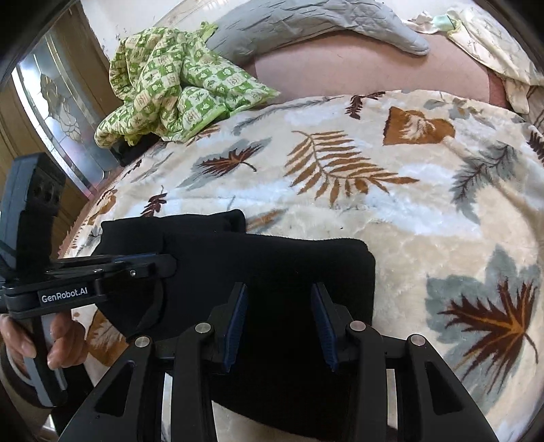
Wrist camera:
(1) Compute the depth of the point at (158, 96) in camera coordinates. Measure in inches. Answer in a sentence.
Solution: From the lens, the point at (158, 96) is about 15.0 inches away.
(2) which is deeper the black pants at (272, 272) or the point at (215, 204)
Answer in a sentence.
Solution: From the camera's viewpoint, the farther of the black pants at (272, 272) and the point at (215, 204) is the point at (215, 204).
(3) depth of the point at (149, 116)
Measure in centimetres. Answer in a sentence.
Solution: The depth of the point at (149, 116) is 42.4 centimetres.
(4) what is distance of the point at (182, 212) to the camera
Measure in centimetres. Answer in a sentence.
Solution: The distance from the camera to the point at (182, 212) is 26.4 centimetres.
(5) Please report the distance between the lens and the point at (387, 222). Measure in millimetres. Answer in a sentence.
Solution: The point at (387, 222) sits 155 millimetres from the camera.
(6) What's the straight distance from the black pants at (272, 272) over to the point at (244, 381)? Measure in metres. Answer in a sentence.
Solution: The estimated distance from the point at (244, 381) to the black pants at (272, 272) is 0.075 metres.
